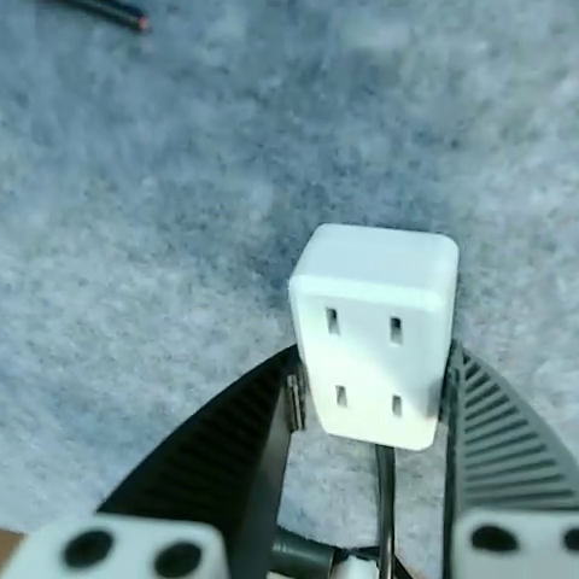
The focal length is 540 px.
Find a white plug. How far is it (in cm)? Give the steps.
Pixel: (369, 288)
Edge pixels: (296, 329), (449, 344)
Apparent size = sqrt((449 - 296)**2 + (344 - 329)**2) = 154 px
Physical size ~ 3.4 cm
Distance = focal length * physical size / apparent size = 540 * 3.4 / 154 = 11.9 cm
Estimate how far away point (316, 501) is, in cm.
20.6
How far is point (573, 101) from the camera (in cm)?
10.4
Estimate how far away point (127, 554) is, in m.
0.075
